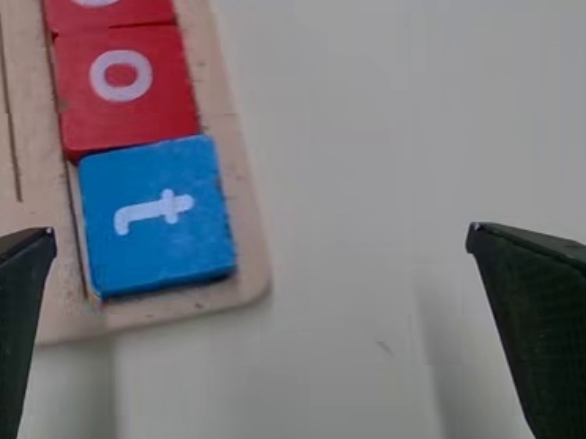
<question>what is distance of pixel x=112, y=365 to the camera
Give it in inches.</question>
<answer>5.1 inches or so.</answer>
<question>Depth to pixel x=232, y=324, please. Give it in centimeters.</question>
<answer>13.8 centimeters from the camera.</answer>
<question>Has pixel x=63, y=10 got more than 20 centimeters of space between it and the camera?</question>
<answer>No.</answer>
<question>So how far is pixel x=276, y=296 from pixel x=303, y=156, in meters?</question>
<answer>Somewhere around 0.035 meters.</answer>
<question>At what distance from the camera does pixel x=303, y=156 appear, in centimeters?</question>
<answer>The camera is 15.3 centimeters from pixel x=303, y=156.</answer>
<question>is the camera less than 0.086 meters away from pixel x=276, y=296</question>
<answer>No.</answer>
